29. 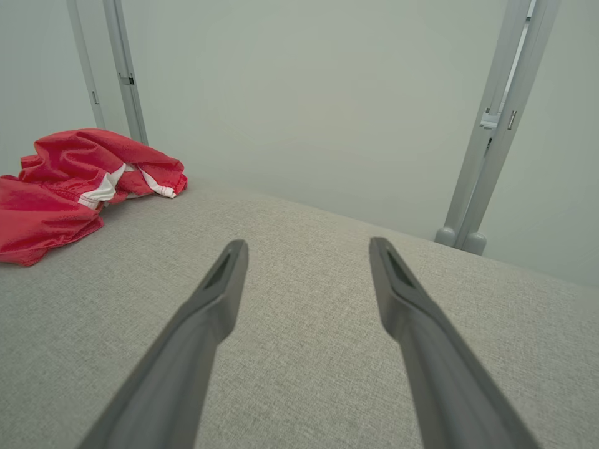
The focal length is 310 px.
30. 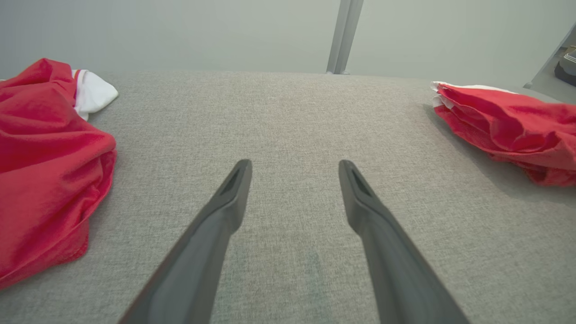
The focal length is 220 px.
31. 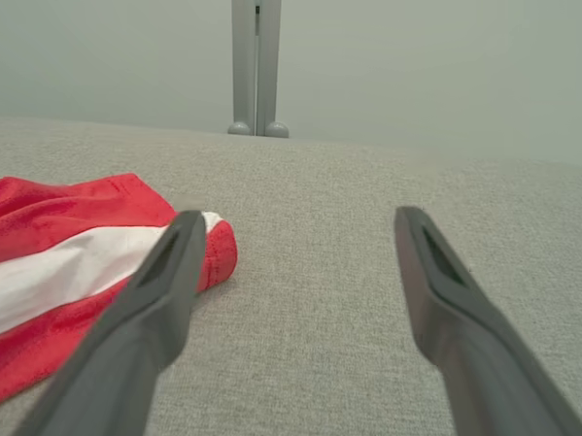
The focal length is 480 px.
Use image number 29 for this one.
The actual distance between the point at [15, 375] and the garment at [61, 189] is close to two hundred twenty-seven millimetres.
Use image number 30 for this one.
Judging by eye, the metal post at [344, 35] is six hundred thirty-five millimetres from the camera.
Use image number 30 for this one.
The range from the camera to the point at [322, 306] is one hundred twenty-one millimetres.
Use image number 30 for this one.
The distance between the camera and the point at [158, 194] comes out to one hundred fifty-eight millimetres.
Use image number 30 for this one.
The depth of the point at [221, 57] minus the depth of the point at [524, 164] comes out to three hundred eighty-four millimetres.
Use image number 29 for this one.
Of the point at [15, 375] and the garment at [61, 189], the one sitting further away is the garment at [61, 189].
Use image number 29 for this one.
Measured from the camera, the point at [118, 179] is four hundred nineteen millimetres away.
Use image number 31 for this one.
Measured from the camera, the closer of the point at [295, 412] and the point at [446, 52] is the point at [295, 412].
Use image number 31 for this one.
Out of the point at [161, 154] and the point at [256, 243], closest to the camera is the point at [256, 243].
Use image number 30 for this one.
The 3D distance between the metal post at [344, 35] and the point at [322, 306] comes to six hundred eighty-eight millimetres.
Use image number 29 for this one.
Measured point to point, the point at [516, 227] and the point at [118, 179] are seven hundred twenty-six millimetres apart.
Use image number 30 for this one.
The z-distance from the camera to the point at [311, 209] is one hundred sixty-two millimetres.
